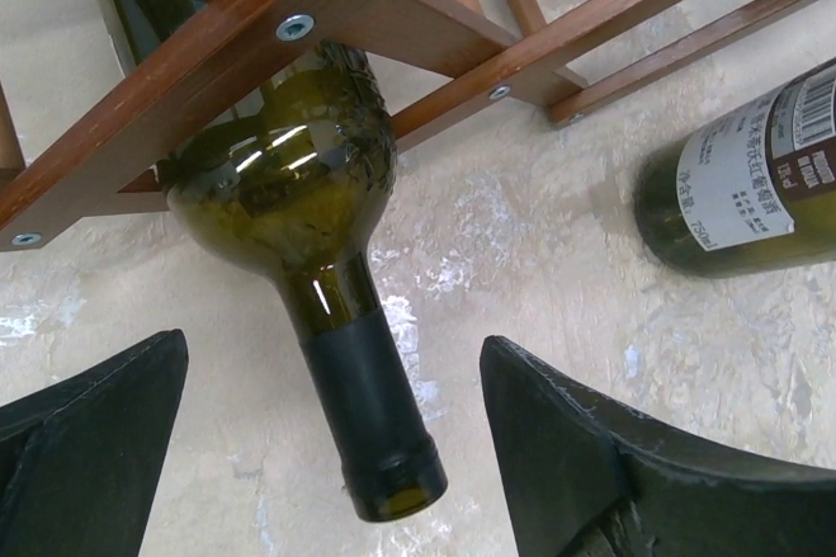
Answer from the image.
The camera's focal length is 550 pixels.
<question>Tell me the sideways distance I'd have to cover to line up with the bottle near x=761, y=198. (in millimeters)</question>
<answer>Right 159 millimeters.</answer>
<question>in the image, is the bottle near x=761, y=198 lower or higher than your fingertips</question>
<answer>Higher.</answer>
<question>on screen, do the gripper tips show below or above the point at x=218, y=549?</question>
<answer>Above.</answer>
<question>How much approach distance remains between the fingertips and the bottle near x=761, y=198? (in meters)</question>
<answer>0.072 meters.</answer>
